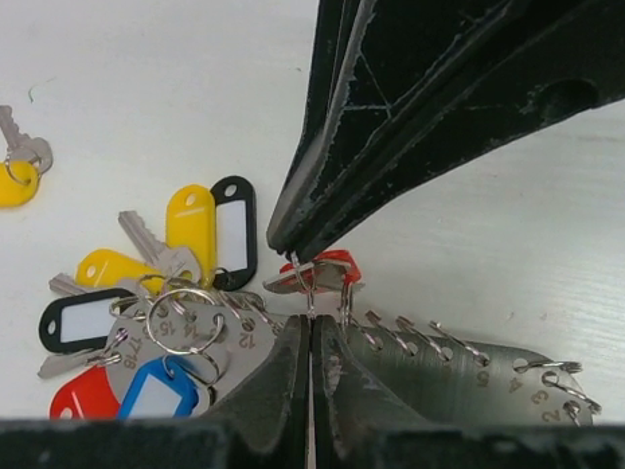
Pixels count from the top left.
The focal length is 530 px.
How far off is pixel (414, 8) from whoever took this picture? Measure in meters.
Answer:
0.070 m
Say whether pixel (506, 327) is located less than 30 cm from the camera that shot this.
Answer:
yes
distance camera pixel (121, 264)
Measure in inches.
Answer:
8.4 in
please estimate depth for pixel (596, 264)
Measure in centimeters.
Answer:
17.7 cm
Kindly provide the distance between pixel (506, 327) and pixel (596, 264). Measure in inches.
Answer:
1.5 in
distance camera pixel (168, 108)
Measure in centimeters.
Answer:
24.0 cm
